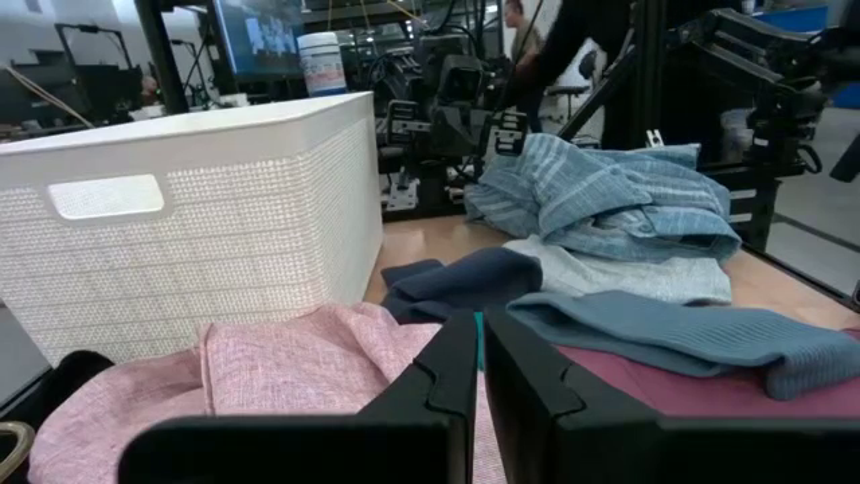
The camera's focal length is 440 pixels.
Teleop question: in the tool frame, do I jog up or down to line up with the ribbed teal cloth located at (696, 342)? Down
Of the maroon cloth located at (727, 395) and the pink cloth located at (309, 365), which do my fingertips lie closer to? The pink cloth
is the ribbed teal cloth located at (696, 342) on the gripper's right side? Yes
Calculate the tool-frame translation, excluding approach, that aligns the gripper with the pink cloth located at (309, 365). 80 mm to the left, 90 mm down
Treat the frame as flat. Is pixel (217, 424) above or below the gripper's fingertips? Below
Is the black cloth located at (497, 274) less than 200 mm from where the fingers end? No
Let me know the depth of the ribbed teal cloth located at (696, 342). 302 mm
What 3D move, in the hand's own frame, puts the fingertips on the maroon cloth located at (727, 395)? 183 mm to the right, 133 mm down, 137 mm forward
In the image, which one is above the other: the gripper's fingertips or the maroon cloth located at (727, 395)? The gripper's fingertips
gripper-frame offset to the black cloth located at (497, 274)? 52 mm to the right, 117 mm down, 297 mm forward
